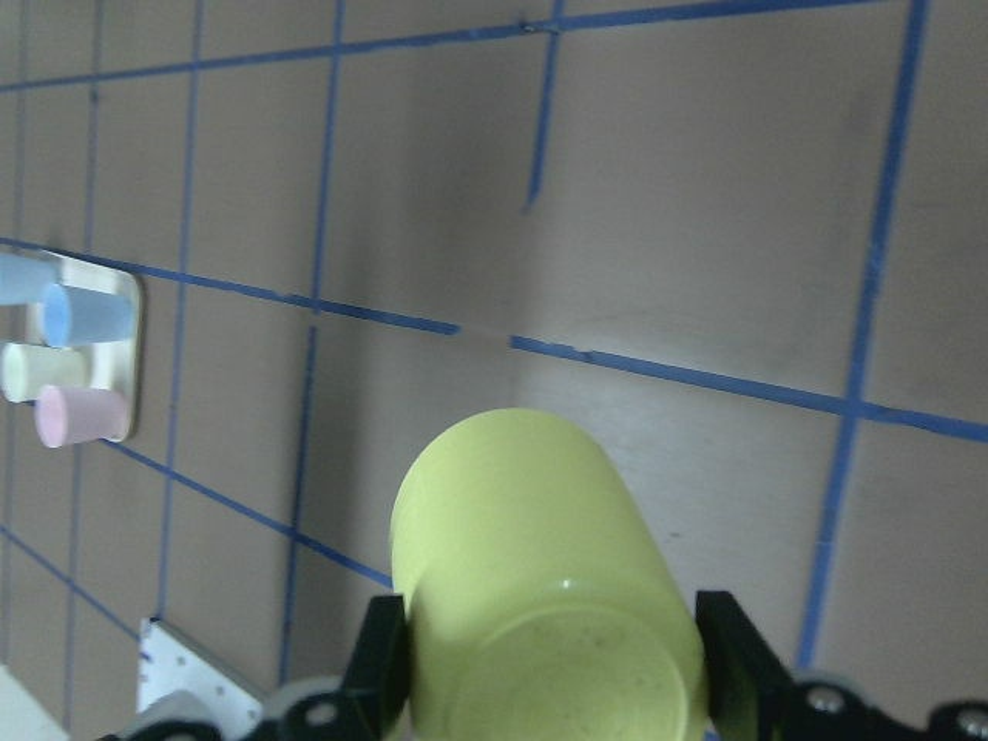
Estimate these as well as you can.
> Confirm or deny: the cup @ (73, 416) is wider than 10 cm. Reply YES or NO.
NO
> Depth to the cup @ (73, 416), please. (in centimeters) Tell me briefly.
86.3 cm or so.
